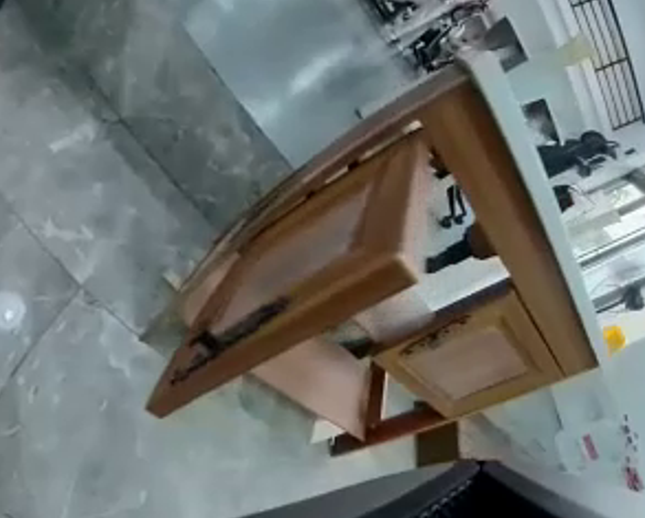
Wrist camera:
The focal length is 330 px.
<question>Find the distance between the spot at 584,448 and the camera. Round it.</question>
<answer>1.4m.</answer>
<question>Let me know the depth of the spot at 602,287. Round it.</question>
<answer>2.9m.</answer>
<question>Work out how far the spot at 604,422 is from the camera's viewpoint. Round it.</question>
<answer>1.4m.</answer>
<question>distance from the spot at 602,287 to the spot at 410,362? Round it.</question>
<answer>3.9m.</answer>
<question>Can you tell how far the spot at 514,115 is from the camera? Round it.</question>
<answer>0.3m.</answer>
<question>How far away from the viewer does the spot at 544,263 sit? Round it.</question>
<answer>0.4m.</answer>
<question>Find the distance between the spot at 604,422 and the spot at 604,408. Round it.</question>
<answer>0.6m.</answer>
